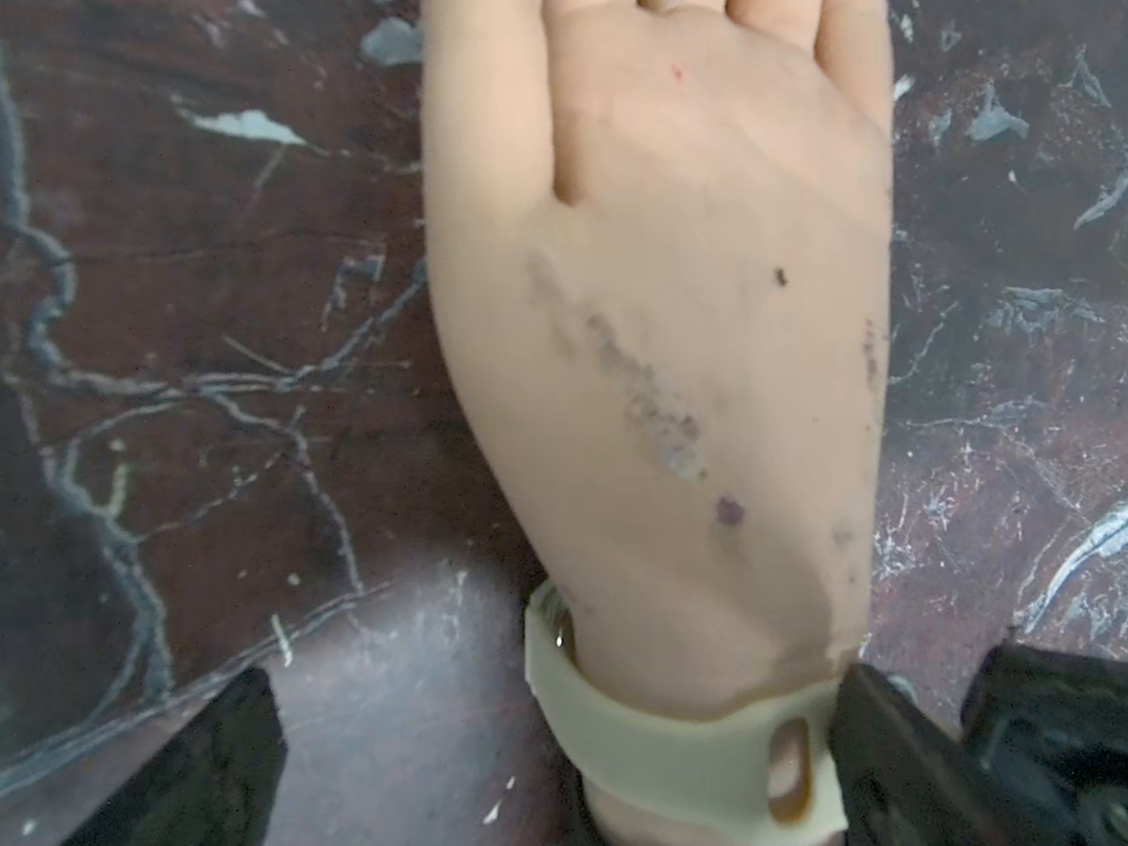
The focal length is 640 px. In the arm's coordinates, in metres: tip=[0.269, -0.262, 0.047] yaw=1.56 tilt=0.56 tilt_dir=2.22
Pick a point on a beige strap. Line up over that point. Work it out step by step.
Beige strap: pixel (690, 771)
Where the gripper would land: (477, 589)
Error right in the picture ≈ 0.018 m
Error up in the picture ≈ -0.011 m
Picture right, in the arm's axes = (cos(yaw), sin(yaw)) = (cos(1.56), sin(1.56)) = (0.011, 1.000)
Picture up, in the arm's axes = (-sin(yaw), cos(yaw)) = (-1.000, 0.011)
Move = error right · picture right + error up · picture up = 0.018 · (0.011, 1.000) + (-0.011) · (-1.000, 0.011) = (0.011, 0.018) m
New position = tip + move = (0.269, -0.262) + (0.011, 0.018) = (0.280, -0.244) m
Distance to move = √(0.011² + 0.018²) = 0.021 m
Lined up before moving (within 0.02 m)? 0.021 ≥ 0.02, so no
